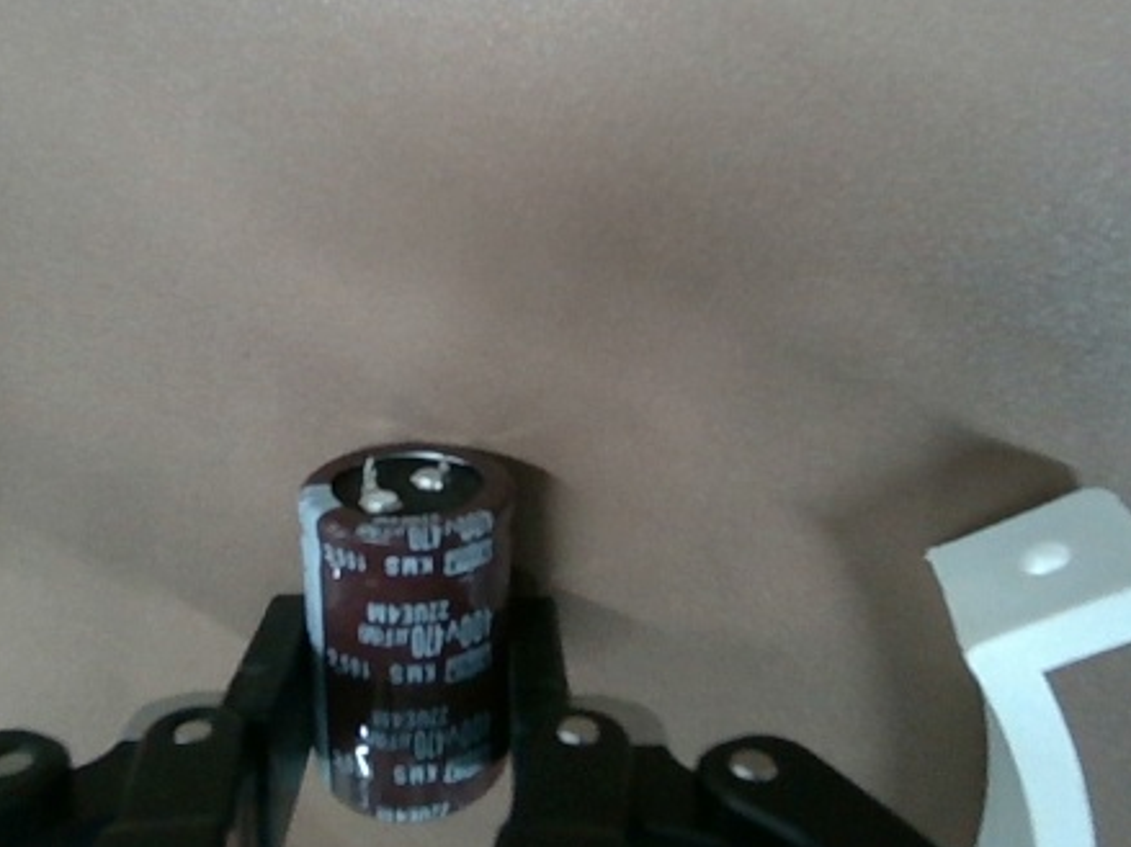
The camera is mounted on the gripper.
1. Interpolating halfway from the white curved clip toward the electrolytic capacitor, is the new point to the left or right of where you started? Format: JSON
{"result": "left"}
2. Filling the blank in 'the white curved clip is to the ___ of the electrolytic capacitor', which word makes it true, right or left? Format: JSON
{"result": "right"}
